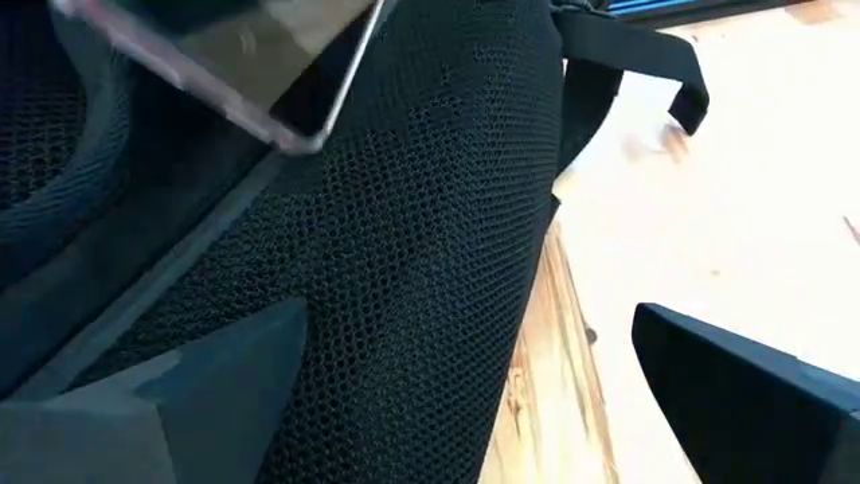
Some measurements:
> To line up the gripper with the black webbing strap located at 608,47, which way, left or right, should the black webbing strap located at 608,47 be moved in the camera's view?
left
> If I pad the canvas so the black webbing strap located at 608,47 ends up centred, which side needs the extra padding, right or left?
right
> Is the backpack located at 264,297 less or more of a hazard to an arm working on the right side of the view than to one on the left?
less
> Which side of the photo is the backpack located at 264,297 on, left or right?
left
